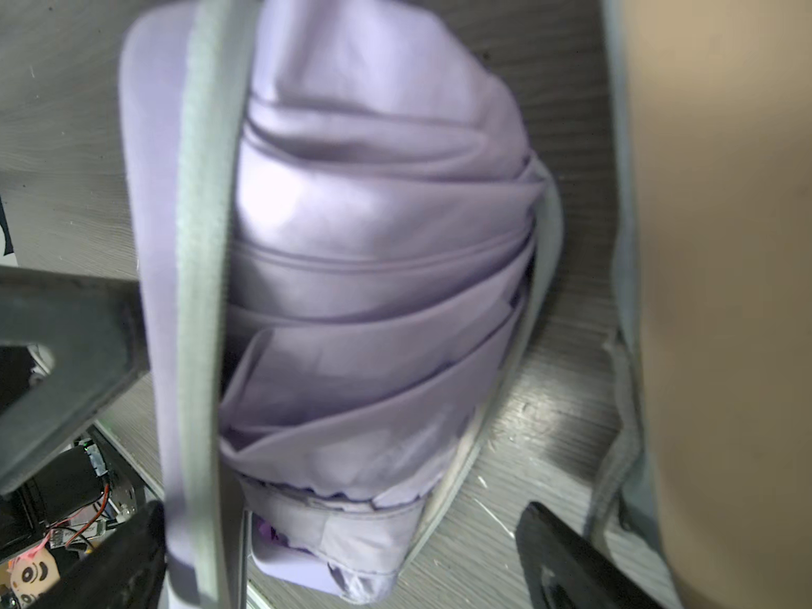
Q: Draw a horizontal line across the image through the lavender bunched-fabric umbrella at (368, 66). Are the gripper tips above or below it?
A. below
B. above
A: A
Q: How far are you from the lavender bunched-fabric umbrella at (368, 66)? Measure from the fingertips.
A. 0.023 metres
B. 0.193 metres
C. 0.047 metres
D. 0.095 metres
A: D
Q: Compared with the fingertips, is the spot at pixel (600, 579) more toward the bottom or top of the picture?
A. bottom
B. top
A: A
